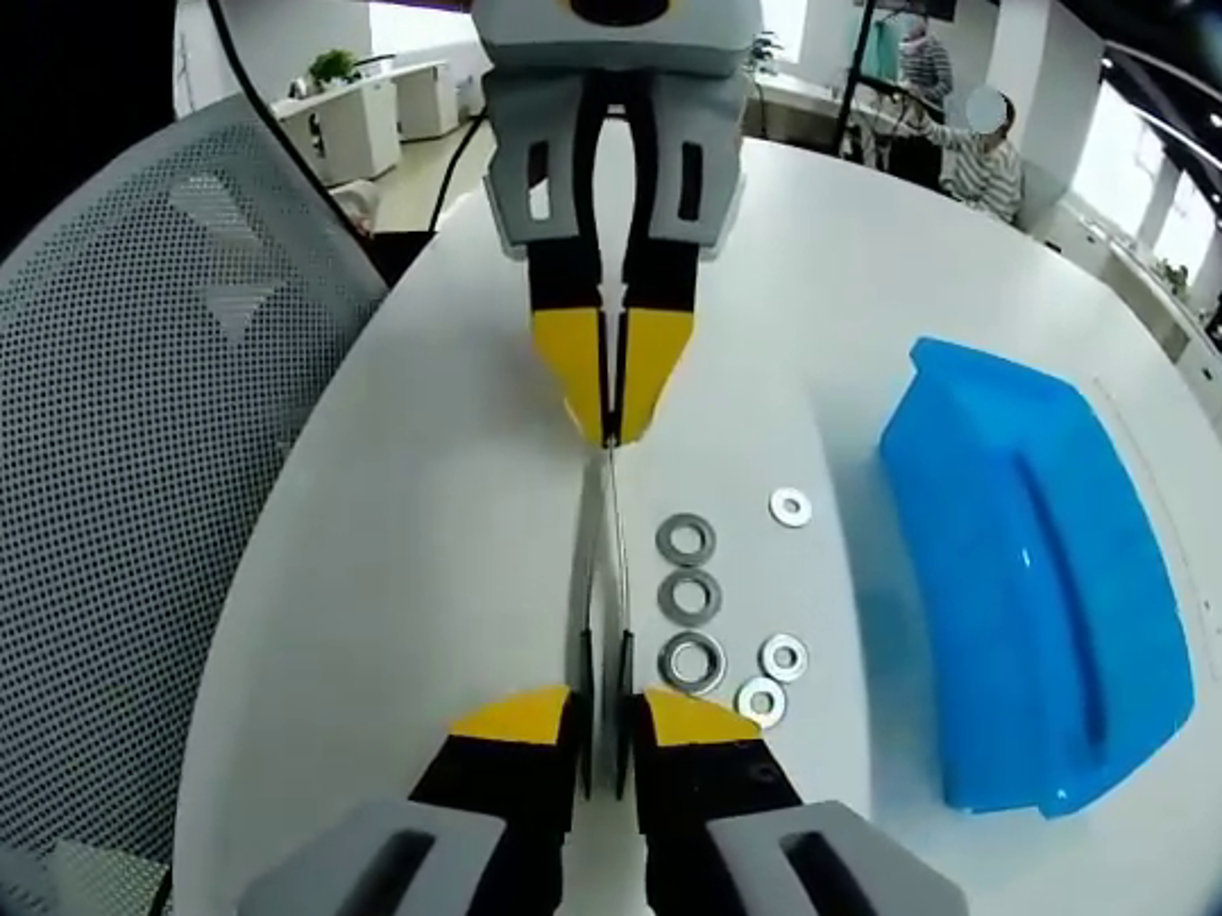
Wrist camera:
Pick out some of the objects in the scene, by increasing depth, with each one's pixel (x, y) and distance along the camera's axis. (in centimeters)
- metal washer: [758, 685]; 12.5 cm
- metal washer: [774, 645]; 13.3 cm
- metal washer: [688, 640]; 13.3 cm
- metal washer: [790, 506]; 16.4 cm
- white desk: [812, 105]; 140.4 cm
- white desk: [366, 121]; 210.7 cm

